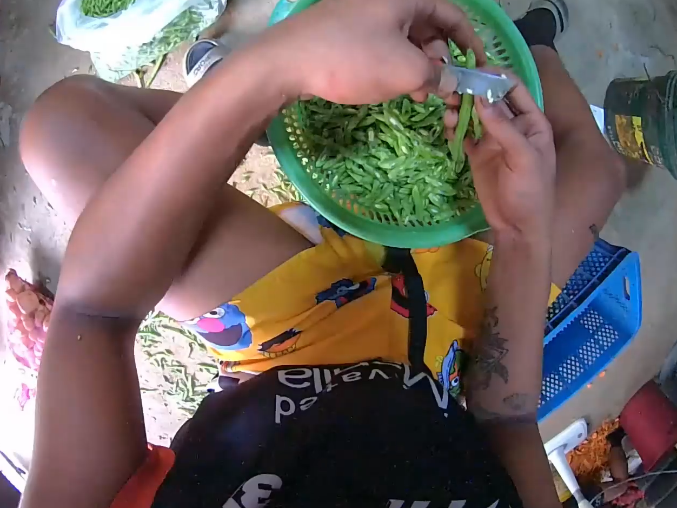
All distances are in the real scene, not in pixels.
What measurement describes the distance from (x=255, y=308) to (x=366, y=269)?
0.169 metres

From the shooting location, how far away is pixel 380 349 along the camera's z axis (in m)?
0.334

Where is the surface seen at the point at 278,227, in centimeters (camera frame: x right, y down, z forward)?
(-7.2, -3.2, 39.6)

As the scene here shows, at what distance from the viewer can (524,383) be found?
297 mm

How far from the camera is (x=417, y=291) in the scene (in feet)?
1.276

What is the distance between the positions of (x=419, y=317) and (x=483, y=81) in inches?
10.30

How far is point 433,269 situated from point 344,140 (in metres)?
0.204

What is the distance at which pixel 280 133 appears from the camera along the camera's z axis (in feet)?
1.003

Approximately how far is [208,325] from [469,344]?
293 mm

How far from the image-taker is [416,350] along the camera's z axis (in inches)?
14.25

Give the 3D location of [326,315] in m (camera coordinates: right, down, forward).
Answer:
(-0.013, 0.067, 0.360)

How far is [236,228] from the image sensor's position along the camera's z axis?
338 mm

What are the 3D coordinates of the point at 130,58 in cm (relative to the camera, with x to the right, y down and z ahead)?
(-42.8, -41.3, 50.8)

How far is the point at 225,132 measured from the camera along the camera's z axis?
0.166 meters

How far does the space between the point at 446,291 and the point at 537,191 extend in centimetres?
21.4

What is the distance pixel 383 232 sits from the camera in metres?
0.346

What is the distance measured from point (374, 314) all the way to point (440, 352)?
9.7 cm

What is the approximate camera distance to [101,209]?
17.5 centimetres
